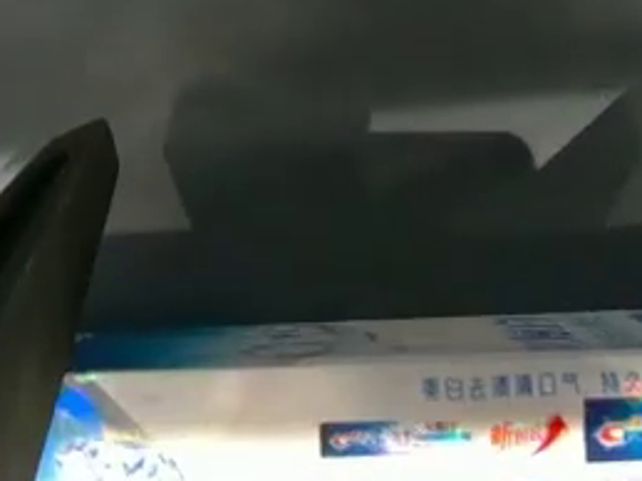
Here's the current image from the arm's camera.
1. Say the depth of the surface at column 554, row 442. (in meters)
It's roughly 0.107 meters from the lens.
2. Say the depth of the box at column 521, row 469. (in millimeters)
Its depth is about 108 millimeters.
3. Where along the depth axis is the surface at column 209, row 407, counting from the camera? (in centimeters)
That's 11.2 centimeters.
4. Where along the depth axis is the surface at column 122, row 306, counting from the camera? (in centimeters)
Somewhere near 14.6 centimeters.
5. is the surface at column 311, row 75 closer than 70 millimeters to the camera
no
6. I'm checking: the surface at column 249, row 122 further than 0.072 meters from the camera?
yes
